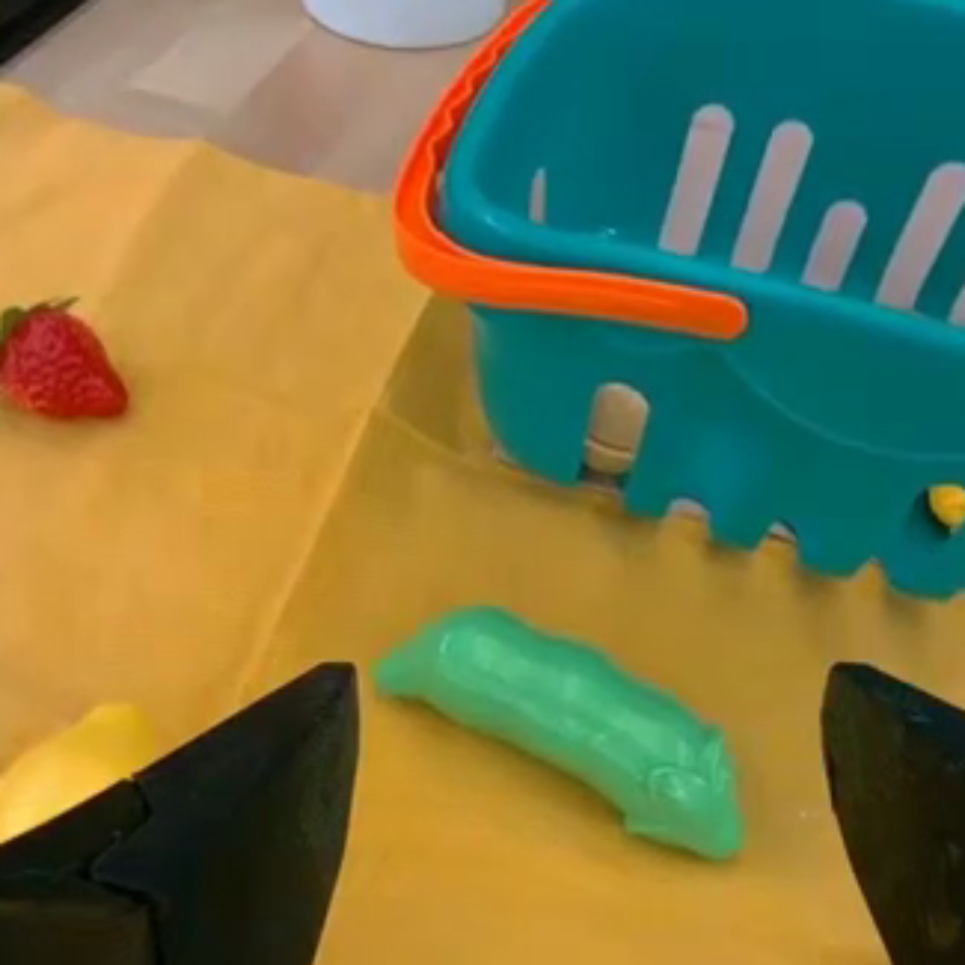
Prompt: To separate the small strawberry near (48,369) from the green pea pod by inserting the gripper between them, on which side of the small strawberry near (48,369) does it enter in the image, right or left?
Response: right

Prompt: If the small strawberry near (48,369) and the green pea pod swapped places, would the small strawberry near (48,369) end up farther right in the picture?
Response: yes

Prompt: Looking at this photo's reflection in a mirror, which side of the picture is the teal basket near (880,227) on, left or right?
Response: left

